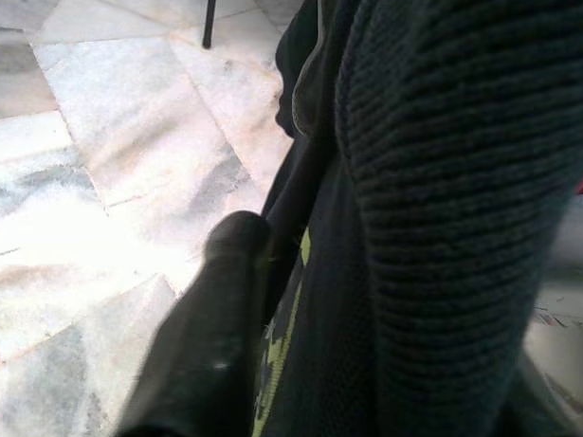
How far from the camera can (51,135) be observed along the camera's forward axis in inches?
32.53

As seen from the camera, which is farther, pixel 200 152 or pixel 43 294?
pixel 200 152

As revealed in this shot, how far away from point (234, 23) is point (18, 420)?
3.306 feet

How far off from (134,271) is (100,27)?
2.192 feet

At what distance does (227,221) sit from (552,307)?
27.0 cm

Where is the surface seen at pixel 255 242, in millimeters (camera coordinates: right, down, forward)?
(-9, 6, 91)

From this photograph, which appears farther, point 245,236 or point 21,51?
point 21,51

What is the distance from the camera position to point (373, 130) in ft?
0.205

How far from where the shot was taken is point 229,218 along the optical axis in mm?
101

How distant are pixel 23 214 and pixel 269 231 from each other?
82.9 centimetres

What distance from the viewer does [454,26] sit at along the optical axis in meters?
0.053

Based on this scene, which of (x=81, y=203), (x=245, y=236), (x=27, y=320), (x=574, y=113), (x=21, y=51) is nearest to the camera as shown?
(x=574, y=113)

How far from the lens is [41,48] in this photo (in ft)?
3.015

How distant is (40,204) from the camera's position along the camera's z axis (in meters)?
0.758

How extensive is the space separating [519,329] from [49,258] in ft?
2.703

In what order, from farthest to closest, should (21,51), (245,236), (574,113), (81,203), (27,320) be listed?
(21,51) → (81,203) → (27,320) → (245,236) → (574,113)

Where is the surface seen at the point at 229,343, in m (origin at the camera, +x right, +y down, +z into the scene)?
(-0.010, 0.021, 0.062)

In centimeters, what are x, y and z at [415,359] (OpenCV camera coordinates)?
(2.0, 2.2, 6.0)

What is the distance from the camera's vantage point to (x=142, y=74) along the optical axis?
931 mm

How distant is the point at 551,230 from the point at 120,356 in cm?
73.7

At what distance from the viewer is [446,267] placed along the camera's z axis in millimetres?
56

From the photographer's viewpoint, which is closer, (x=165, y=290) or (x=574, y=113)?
(x=574, y=113)

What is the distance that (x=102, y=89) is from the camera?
0.897m
